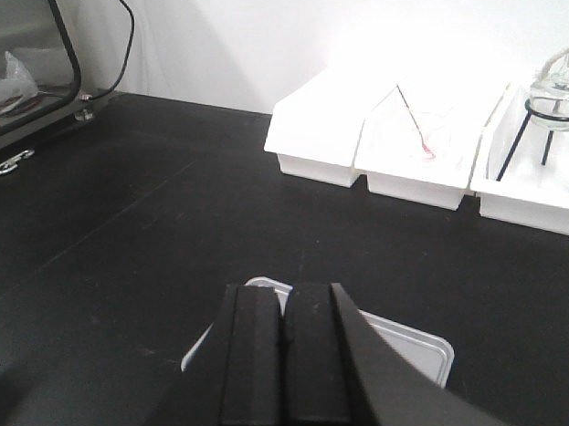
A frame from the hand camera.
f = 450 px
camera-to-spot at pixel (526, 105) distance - 58.2cm.
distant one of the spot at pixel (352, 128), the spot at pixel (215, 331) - The spot at pixel (352, 128).
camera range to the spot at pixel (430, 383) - 7.6cm.
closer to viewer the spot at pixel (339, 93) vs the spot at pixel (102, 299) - The spot at pixel (102, 299).
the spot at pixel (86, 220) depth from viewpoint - 71.3cm.
